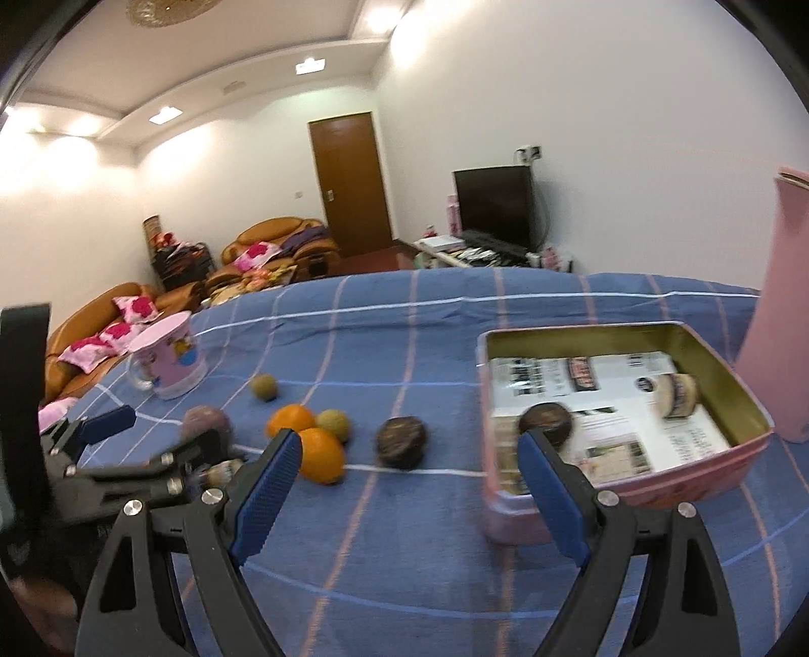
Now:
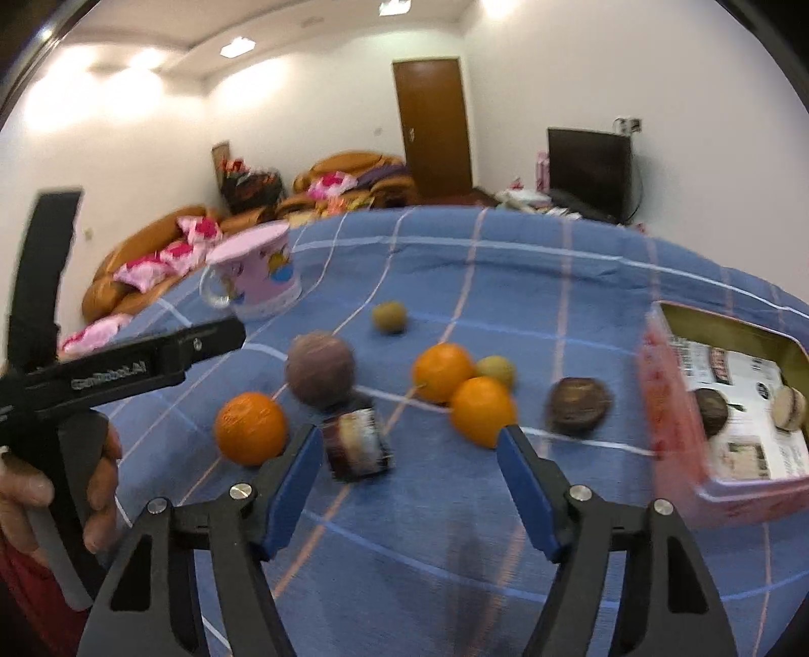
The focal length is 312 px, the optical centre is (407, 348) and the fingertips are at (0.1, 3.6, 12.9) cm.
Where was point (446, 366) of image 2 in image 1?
[292, 422]
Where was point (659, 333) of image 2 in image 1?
[480, 363]
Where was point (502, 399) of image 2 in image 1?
[330, 443]
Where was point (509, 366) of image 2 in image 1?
[339, 415]
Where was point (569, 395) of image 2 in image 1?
[388, 433]
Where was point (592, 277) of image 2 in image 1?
[437, 321]
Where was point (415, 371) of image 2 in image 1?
[268, 429]
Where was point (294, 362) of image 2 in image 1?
[184, 431]
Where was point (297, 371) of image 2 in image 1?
[184, 438]
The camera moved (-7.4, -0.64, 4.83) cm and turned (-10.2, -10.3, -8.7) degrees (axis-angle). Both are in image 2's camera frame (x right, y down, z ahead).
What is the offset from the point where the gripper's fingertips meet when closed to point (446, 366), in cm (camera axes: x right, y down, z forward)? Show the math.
Match in image 1: (292, 422)
Lens distortion: too large to triangulate
Depth by eye ≈ 17.9 cm
Right of the camera = (x - centre x) · depth / focal length = (446 - 407) · 17.9 / 312 = 2.2 cm
Down from the camera = (y - centre y) · depth / focal length = (366 - 348) · 17.9 / 312 = 1.0 cm
From the fingertips = (right, down, depth) - fingertips = (2.2, 1.0, 17.9) - (0.1, 3.6, 12.9) = (2.1, -2.6, 5.0) cm
Between the fingers? no
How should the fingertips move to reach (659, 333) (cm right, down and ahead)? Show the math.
Match in image 1: (480, 363)
Lens distortion: too large to triangulate
Depth by eye ≈ 15.4 cm
Right of the camera ≈ 16.4 cm
Down from the camera ≈ -0.9 cm
From the fingertips = (right, down, depth) - fingertips = (16.4, -0.9, 15.4) - (0.1, 3.6, 12.9) = (16.3, -4.5, 2.5) cm
Between the fingers? no
